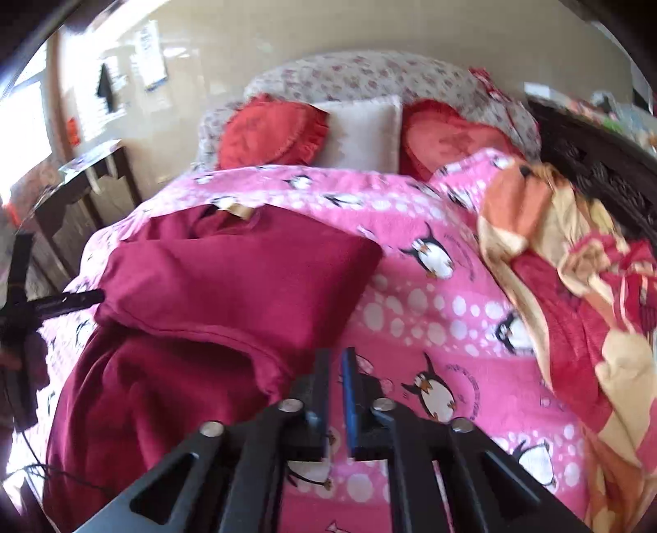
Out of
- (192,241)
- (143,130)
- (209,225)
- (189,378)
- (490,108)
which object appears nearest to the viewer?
(189,378)

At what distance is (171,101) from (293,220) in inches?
58.13

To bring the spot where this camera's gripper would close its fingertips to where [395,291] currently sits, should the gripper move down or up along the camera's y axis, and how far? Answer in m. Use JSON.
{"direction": "up", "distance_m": 0.036}

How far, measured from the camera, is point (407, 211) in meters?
0.248

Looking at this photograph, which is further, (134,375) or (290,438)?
(134,375)

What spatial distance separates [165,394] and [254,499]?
0.594ft

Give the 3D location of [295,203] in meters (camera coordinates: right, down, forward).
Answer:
(-0.041, -0.105, 0.288)

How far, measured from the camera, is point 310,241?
23.0cm

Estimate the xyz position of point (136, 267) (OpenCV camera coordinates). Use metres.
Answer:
(-0.238, -0.029, 0.244)

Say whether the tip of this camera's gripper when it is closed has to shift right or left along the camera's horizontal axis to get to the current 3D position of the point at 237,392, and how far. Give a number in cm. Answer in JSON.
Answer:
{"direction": "left", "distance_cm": 6.9}

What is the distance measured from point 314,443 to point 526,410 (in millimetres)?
207

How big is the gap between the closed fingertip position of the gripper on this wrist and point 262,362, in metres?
0.055

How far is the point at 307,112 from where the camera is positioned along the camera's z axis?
0.568m

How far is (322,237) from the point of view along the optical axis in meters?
0.234

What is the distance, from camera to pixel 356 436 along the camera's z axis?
0.068 metres

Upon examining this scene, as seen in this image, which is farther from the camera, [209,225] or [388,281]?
[209,225]

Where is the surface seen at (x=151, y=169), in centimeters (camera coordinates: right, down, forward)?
(-120.1, -82.0, 125.1)

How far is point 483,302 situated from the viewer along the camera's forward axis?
0.198 meters

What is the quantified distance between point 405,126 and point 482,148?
9.77 inches

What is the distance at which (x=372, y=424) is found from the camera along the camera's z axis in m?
0.073

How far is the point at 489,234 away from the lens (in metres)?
0.261

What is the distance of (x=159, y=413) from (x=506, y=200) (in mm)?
455

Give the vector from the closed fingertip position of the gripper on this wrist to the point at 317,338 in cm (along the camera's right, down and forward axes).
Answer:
(-1.0, -0.4, 4.4)

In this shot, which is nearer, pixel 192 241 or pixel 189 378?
pixel 189 378

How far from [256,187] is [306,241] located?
7.81 inches

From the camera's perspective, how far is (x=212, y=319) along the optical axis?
0.637ft

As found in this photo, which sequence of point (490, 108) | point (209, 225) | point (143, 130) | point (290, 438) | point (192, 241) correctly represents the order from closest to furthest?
point (290, 438)
point (192, 241)
point (209, 225)
point (490, 108)
point (143, 130)
